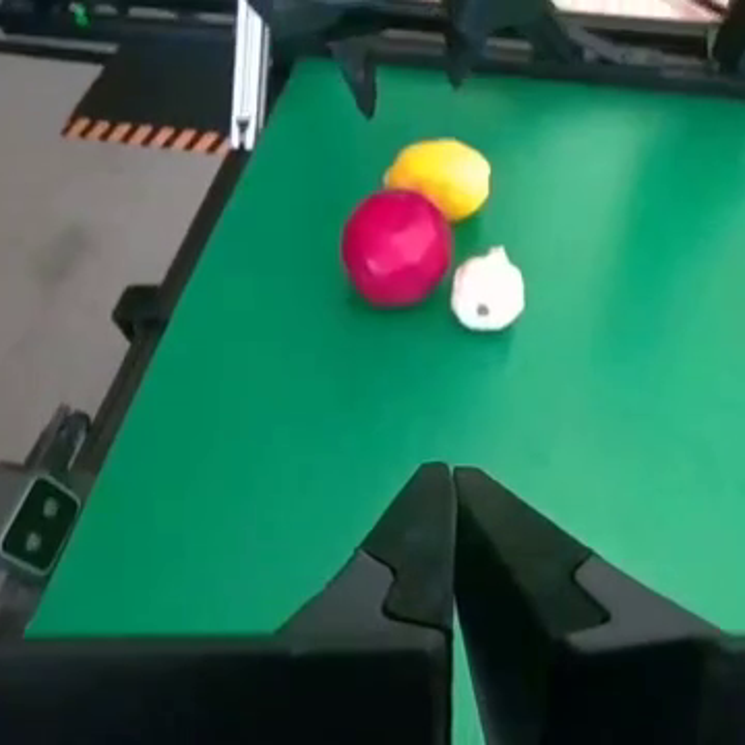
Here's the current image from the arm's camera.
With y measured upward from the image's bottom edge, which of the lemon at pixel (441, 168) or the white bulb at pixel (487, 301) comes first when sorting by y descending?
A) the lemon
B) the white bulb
A)
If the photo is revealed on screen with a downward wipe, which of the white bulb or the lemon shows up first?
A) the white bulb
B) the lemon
B)
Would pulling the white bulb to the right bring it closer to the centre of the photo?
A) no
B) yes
A)
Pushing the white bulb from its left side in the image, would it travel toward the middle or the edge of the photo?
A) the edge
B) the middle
A)
